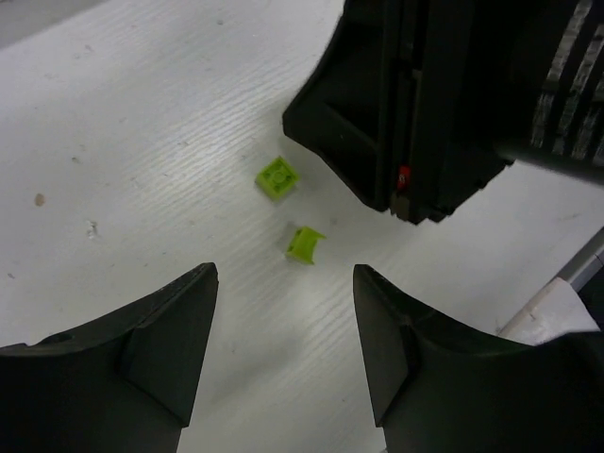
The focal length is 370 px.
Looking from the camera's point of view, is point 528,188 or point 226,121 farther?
point 528,188

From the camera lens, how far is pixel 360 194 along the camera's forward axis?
139 millimetres

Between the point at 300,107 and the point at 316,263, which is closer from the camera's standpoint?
the point at 300,107

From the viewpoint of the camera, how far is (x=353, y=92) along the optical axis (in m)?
0.136

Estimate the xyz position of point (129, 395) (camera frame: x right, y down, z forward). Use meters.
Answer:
(-0.035, 0.033, 0.073)

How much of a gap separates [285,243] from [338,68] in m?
0.093

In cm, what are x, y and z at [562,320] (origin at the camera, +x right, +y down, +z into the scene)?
(16.2, 5.6, 23.0)

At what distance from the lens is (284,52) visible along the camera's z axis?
207 millimetres

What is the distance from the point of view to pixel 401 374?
0.264ft

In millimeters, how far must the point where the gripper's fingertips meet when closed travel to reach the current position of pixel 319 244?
54

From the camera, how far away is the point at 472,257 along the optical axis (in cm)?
22.2

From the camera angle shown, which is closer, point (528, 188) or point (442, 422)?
point (442, 422)

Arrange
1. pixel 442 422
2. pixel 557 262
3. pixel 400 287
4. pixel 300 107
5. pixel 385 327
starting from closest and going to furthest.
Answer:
pixel 442 422
pixel 385 327
pixel 300 107
pixel 400 287
pixel 557 262

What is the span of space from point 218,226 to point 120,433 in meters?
0.125

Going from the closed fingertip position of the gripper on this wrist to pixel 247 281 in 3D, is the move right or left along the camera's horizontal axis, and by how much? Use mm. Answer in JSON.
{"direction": "left", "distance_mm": 23}

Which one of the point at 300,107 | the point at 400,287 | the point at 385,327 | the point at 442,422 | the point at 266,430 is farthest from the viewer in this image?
the point at 400,287

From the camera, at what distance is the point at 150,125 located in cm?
18.6

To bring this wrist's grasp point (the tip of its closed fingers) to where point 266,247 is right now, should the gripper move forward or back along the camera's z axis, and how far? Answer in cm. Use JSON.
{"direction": "forward", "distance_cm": 4.5}

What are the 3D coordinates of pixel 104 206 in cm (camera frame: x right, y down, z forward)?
(-9.7, -1.2, 17.8)

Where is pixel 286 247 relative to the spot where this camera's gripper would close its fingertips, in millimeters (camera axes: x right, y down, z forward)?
(-4, -8, 47)

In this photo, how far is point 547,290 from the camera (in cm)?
23.1

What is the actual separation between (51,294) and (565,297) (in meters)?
0.291

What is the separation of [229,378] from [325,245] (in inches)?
3.29

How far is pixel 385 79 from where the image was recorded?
0.102m

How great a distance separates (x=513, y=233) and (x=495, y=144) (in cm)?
15.7

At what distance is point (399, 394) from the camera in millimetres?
82

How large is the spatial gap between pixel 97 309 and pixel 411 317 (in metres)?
0.150
